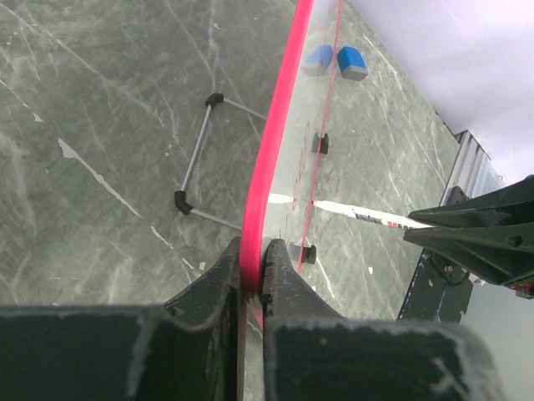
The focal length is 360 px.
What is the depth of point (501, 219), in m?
0.26
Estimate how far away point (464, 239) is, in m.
0.25
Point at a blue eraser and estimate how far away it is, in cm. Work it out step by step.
Pixel: (351, 63)
Edges: (345, 46), (357, 80)
Apparent span = √((357 − 345)² + (80 − 46)²) = 36 px
Actual span ≈ 5.9 cm
Distance from the camera = focal length × actual span ÷ apparent span = 360 × 5.9 ÷ 36 = 59.0 cm
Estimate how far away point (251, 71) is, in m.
0.46
